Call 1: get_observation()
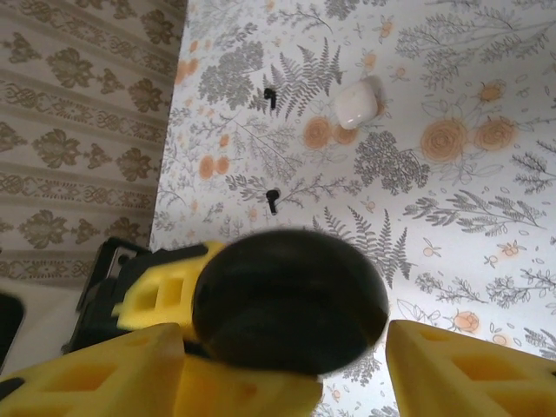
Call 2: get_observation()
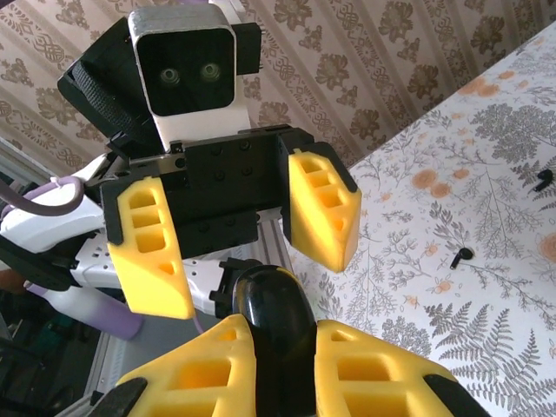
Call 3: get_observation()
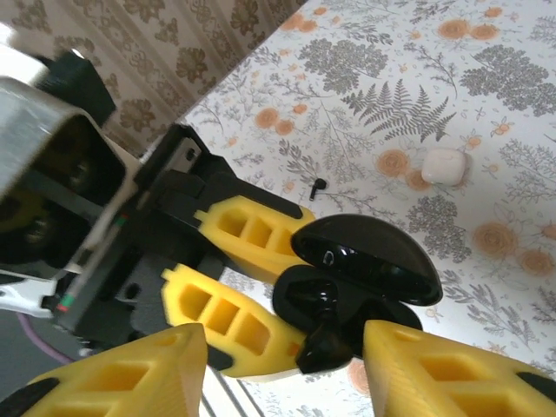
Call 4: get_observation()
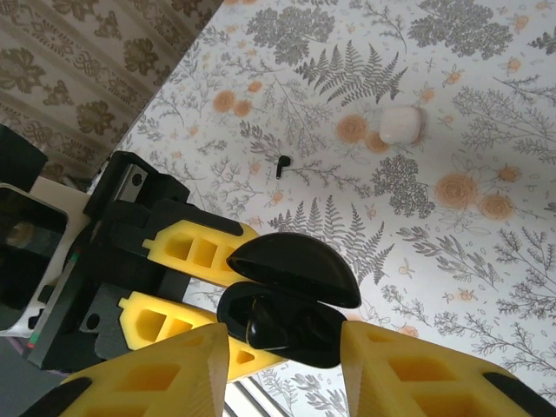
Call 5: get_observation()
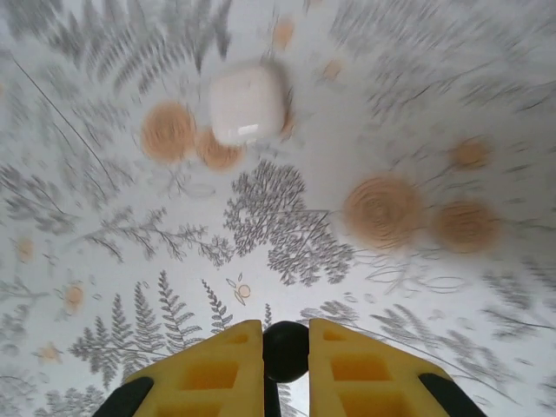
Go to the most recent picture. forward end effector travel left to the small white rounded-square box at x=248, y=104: 0.130 meters
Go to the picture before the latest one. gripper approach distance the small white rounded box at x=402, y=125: 0.327 meters
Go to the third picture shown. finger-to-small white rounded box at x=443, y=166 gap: 0.365 meters
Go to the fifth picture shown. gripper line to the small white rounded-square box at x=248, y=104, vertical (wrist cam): up: 0.044 meters
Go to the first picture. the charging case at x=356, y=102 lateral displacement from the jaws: right: 0.081 meters
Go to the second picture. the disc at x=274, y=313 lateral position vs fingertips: left: 0.003 meters
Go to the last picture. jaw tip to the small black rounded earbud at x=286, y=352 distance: 0.009 meters
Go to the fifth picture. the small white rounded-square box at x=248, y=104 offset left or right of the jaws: left: 0.019 meters
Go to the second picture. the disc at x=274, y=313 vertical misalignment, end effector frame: up: 0.012 meters
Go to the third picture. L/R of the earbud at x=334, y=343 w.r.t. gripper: right
